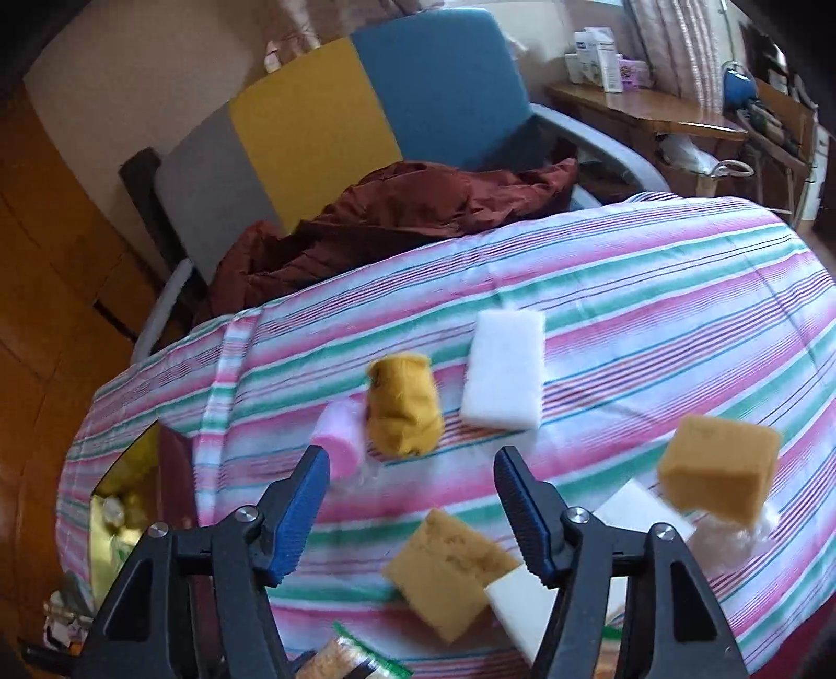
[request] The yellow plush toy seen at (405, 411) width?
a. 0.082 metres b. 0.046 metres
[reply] b. 0.046 metres
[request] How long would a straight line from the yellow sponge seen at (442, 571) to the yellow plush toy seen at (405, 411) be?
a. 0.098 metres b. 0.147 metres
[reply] a. 0.098 metres
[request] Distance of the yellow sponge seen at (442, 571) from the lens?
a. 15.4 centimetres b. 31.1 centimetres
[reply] a. 15.4 centimetres
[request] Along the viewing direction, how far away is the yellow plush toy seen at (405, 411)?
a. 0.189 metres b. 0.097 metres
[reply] a. 0.189 metres
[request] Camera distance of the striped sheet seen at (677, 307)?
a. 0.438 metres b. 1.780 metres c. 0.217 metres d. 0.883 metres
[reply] c. 0.217 metres
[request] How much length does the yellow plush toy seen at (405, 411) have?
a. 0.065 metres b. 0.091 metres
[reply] a. 0.065 metres
